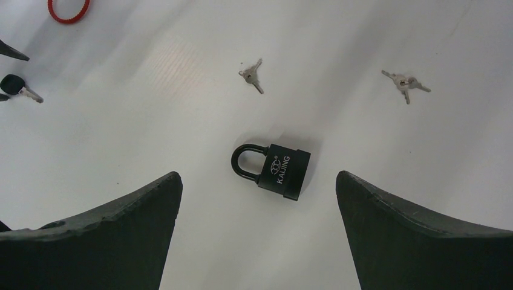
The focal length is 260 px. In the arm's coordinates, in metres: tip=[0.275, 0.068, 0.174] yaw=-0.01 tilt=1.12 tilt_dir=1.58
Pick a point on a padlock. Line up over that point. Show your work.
Padlock: at (280, 178)
Going straight down, the gripper lands at: (265, 193)
Gap right in the image ≈ 0.018 m
Gap up in the image ≈ 0.014 m
Image right, in the arm's axes = (cos(yaw), sin(yaw)) = (cos(-0.01), sin(-0.01)) = (1.000, -0.010)
Image up, in the arm's axes = (-sin(yaw), cos(yaw)) = (0.010, 1.000)
Move = gap right × image right + gap up × image up = 0.018 × (1.000, -0.010) + 0.014 × (0.010, 1.000) = (0.018, 0.014) m
Goal = tip + move = (0.275, 0.068) + (0.018, 0.014) = (0.293, 0.082) m
Distance to move = √(0.018² + 0.014²) = 0.023 m
Already lined up (within 0.02 m)? 0.023 ≥ 0.02, so no
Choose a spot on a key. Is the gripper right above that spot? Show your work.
Key: at (13, 86)
Going straight down, the gripper lands at: (265, 193)
Gap right in the image ≈ -0.340 m
Gap up in the image ≈ 0.146 m
Image right, in the arm's axes = (cos(yaw), sin(yaw)) = (cos(-0.01), sin(-0.01)) = (1.000, -0.010)
Image up, in the arm's axes = (-sin(yaw), cos(yaw)) = (0.010, 1.000)
Move = gap right × image right + gap up × image up = -0.340 × (1.000, -0.010) + 0.146 × (0.010, 1.000) = (-0.339, 0.149) m
Goal = tip + move = (0.275, 0.068) + (-0.339, 0.149) = (-0.064, 0.217) m
Distance to move = √((-0.339)² + 0.149²) = 0.370 m
Lined up (within 0.02 m)? 0.370 ≥ 0.02, so no
